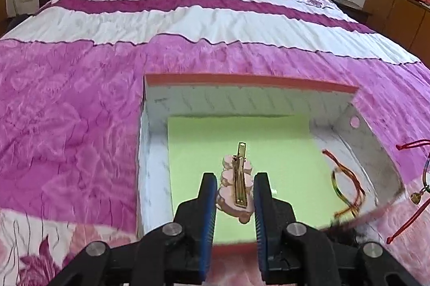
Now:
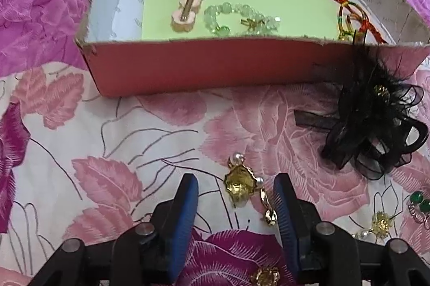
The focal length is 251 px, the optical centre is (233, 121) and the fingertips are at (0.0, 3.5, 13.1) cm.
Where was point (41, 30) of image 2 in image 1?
[79, 178]
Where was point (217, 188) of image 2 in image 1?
out of view
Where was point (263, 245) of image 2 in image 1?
out of view
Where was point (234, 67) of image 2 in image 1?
[247, 249]
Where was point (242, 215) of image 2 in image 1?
out of view
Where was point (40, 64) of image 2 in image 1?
[91, 222]
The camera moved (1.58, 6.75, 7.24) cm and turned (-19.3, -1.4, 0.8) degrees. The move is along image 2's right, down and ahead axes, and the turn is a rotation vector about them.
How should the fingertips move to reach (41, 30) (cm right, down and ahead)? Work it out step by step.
Same point in image 1: (79, 178)
Lens distortion: too large to triangulate
Estimated depth ≈ 16.4 cm
Right of the camera ≈ -17.2 cm
Down from the camera ≈ -8.2 cm
From the fingertips = (right, down, depth) - fingertips = (-17.2, -8.2, 16.4) - (0.0, 3.5, 13.1) = (-17.2, -11.7, 3.3) cm
Between the fingers? no
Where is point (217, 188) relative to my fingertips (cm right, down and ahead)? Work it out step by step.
Same point in image 1: out of view, so can't triangulate
Estimated depth ≈ 12.7 cm
Right of the camera = (x - centre x) × depth / focal length = (217 - 233) × 12.7 / 251 = -0.8 cm
Down from the camera = (y - centre y) × depth / focal length = (188 - 121) × 12.7 / 251 = 3.4 cm
From the fingertips = (right, down, depth) - fingertips = (-0.8, 3.4, 12.7) - (0.0, 3.5, 13.1) = (-0.8, -0.1, -0.4) cm
Between the fingers? yes
